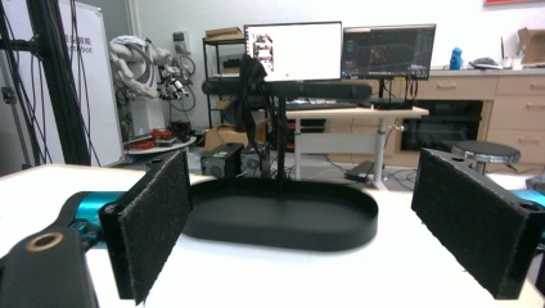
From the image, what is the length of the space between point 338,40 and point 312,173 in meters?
1.140

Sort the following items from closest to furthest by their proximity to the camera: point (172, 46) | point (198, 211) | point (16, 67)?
point (198, 211) < point (16, 67) < point (172, 46)

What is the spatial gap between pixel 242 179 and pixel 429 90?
2310mm

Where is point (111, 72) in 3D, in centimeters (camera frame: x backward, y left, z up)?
(-253.4, 147.1, 74.2)

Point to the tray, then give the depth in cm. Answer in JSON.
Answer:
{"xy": [283, 214], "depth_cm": 41.7}

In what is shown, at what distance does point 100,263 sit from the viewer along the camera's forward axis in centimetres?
31.7

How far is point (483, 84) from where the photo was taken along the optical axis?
2.152 metres

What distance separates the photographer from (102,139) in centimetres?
227.0

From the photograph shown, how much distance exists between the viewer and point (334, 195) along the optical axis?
17.83 inches

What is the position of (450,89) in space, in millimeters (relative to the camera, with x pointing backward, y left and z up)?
(-2229, -1431, 519)

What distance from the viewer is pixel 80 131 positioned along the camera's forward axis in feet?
4.518

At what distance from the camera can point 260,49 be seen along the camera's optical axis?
1.739 m

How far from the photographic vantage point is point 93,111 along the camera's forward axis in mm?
2163

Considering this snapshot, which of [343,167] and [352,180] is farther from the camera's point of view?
[343,167]

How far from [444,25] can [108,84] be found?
9.859 feet

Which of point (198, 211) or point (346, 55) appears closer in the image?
point (198, 211)

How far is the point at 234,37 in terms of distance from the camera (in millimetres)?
2967

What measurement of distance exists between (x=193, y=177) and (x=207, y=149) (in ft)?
7.780
